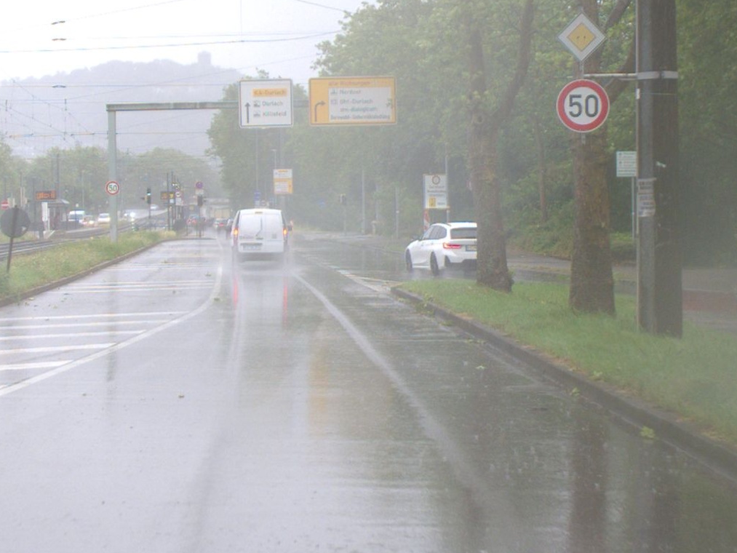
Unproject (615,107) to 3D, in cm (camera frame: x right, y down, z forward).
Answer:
(279, -189, 2813)

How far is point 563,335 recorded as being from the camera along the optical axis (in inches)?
1052

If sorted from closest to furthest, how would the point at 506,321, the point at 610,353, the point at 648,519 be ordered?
the point at 610,353 < the point at 648,519 < the point at 506,321

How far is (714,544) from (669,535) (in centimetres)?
50

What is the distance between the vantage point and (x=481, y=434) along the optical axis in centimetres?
2825

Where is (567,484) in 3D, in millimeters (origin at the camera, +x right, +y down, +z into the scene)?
(2238, 2330, 28208)

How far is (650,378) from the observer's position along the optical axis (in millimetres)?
20376

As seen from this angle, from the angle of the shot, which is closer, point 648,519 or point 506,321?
point 648,519

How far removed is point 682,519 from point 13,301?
15.0 m

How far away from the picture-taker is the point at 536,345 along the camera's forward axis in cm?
2781

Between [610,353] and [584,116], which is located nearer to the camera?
[610,353]

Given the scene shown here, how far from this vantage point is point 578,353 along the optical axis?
80.7 ft

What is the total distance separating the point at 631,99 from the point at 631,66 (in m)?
0.38

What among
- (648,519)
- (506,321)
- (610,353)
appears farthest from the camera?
(506,321)

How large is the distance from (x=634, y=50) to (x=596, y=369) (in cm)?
633

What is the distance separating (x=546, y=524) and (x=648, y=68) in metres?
5.93

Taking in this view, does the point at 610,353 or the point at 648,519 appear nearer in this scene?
the point at 610,353

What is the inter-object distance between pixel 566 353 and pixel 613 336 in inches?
64.5

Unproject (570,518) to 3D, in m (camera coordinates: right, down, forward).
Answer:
(2.27, 2.70, 28.08)

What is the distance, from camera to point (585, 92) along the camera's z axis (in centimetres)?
2810

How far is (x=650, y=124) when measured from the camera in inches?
1102

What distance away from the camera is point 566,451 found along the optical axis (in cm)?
2812

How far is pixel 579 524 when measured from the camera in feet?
93.0
